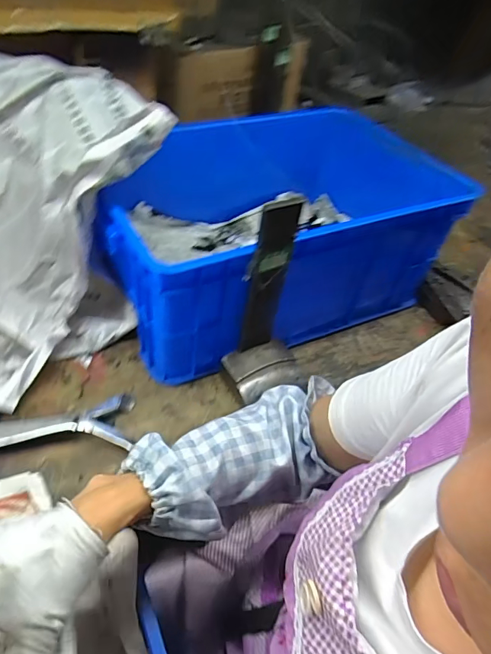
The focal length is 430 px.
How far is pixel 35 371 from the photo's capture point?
541 millimetres

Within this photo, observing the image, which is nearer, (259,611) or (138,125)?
(259,611)

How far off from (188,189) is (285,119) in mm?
211

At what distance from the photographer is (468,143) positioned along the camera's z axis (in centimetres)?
137.8

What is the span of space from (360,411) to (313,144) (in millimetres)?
673

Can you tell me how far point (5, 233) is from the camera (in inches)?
22.74

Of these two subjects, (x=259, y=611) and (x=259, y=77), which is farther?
(x=259, y=77)

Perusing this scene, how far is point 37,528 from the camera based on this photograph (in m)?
0.29

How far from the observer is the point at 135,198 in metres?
0.75

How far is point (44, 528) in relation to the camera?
28.6 cm

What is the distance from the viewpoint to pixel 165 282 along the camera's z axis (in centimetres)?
46.9

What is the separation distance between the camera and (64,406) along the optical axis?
0.54 metres

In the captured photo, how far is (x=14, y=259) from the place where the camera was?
59.2cm

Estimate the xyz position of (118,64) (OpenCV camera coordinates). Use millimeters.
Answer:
(-231, -459, 808)

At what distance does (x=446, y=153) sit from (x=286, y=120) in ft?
2.36

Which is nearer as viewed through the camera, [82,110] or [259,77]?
[82,110]

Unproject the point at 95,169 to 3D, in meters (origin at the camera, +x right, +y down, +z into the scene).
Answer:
(-0.167, -0.169, 0.481)

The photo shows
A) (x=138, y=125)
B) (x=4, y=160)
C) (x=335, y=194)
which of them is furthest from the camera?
(x=335, y=194)

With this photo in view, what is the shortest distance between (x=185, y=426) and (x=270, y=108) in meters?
1.09

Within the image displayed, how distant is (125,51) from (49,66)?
21.9 cm

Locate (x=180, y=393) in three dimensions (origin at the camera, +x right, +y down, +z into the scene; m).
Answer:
(-0.094, 0.097, 0.592)

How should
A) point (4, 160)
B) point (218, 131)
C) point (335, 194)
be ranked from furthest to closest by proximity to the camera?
point (335, 194) > point (218, 131) > point (4, 160)

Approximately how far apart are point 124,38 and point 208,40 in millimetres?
557
